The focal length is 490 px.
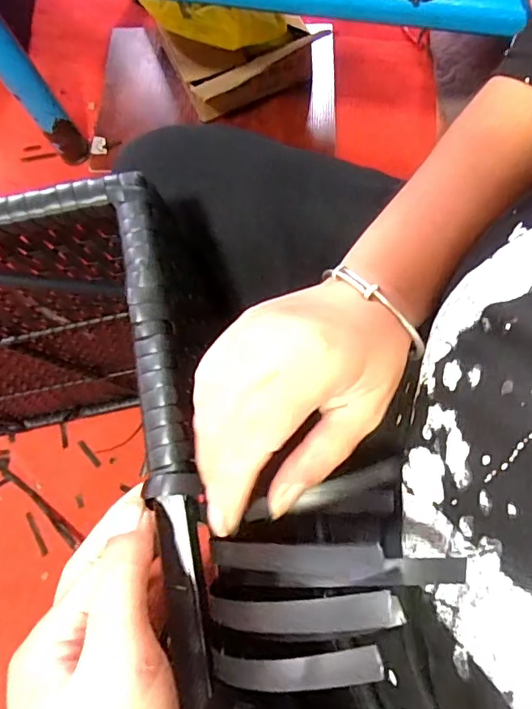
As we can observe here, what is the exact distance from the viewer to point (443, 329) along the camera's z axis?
0.23 metres

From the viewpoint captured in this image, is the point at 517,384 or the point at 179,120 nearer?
the point at 517,384

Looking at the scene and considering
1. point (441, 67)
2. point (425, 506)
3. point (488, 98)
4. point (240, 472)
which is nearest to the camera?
point (240, 472)

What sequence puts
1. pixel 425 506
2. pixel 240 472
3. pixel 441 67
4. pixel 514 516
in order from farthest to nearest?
pixel 441 67
pixel 425 506
pixel 240 472
pixel 514 516

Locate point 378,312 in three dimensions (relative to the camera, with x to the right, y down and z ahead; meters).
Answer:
(0.057, -0.022, 0.238)

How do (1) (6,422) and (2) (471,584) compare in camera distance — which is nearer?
(2) (471,584)

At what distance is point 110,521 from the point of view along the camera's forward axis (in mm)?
271

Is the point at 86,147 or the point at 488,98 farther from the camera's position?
the point at 86,147

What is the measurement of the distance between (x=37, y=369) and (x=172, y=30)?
0.71 m

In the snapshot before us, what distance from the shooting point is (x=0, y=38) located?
28.66 inches

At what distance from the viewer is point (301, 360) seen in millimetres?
202

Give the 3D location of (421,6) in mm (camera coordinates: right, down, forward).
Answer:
(156, -349, 438)

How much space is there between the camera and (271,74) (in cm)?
95.5

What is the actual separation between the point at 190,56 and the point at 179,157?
26.87 inches

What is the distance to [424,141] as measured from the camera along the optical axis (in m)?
0.98

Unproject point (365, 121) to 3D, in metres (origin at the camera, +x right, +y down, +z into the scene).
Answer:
(0.217, -0.509, 0.997)

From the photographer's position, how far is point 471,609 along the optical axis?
0.18m

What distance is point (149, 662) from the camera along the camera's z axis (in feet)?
0.60

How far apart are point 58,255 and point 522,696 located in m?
0.35

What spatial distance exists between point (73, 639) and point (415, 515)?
0.481ft

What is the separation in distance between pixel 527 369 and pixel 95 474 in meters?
0.83

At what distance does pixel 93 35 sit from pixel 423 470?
132.9 centimetres

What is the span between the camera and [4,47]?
747mm
